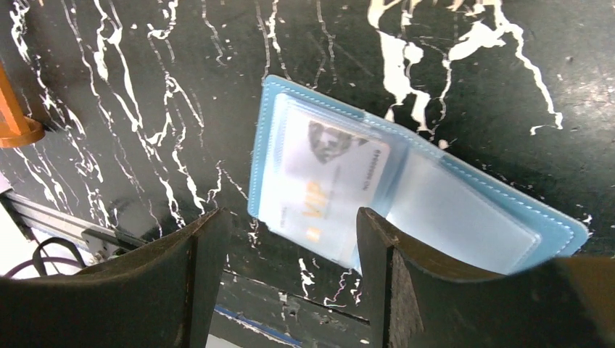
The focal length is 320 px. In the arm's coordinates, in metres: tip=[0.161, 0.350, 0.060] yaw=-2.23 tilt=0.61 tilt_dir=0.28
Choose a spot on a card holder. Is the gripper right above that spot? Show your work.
Card holder: at (340, 161)
Where the gripper would land: (320, 184)
Error right in the image ~ 0.011 m
Error up in the image ~ 0.016 m
Image right, in the arm's axes = (cos(yaw), sin(yaw)) = (cos(-2.23), sin(-2.23)) = (-0.612, -0.790)
Image up, in the arm's axes = (-sin(yaw), cos(yaw)) = (0.790, -0.612)
Move = error right * image right + error up * image up = 0.011 * (-0.612, -0.790) + 0.016 * (0.790, -0.612) = (0.006, -0.018) m
Target = tip + move = (0.161, 0.350) + (0.006, -0.018) = (0.167, 0.332) m
Length of the move = sqrt(0.006**2 + (-0.018)**2) = 0.019 m
Lined up (within 0.02 m)? 0.019 < 0.02, so yes
